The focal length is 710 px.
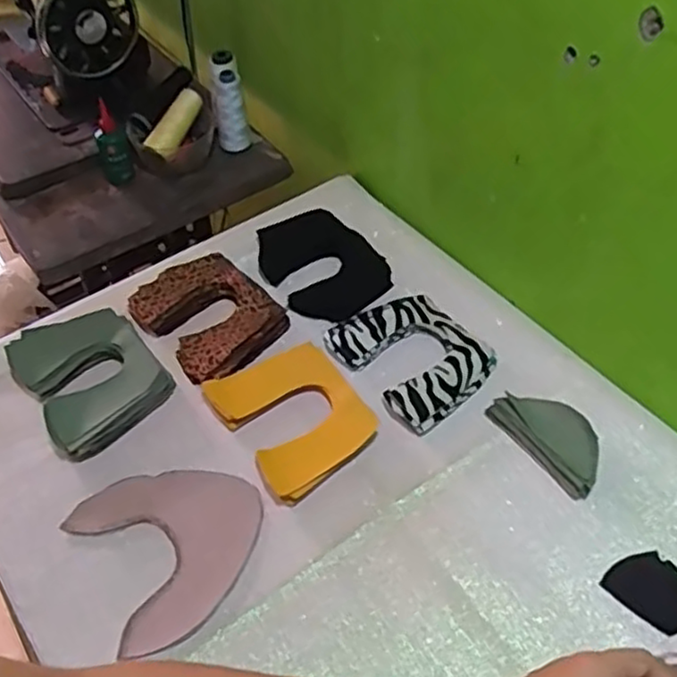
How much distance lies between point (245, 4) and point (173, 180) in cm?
30.8

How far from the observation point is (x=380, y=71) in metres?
0.860

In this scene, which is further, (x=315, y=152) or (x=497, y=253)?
(x=315, y=152)

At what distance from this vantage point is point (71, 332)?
76.1 centimetres

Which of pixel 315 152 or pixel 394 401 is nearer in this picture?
pixel 394 401

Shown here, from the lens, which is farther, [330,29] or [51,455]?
[330,29]

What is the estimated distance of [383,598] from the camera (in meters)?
0.606

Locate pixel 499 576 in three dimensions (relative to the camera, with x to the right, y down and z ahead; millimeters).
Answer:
(136, 203, 620)

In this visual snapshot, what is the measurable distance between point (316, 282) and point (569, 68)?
0.353 m

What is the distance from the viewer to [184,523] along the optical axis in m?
0.647

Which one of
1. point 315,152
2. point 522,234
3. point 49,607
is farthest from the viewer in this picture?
point 315,152

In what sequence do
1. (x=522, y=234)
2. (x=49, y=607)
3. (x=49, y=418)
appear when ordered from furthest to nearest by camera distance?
(x=522, y=234) > (x=49, y=418) > (x=49, y=607)

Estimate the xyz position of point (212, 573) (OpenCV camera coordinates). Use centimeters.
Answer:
(-11.1, 20.7, 61.5)

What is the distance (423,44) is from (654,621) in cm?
60.6

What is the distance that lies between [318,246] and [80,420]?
0.361 meters

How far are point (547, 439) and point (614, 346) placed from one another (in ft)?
0.418

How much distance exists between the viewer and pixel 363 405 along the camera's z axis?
720 mm

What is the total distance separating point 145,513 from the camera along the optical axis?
0.652 m

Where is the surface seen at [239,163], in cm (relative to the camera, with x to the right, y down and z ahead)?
(-14.5, -25.5, 103.6)

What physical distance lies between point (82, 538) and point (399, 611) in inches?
11.49

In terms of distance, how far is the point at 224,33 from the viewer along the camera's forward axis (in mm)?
1164

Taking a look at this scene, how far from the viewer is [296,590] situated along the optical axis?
61.2cm

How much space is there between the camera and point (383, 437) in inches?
27.69
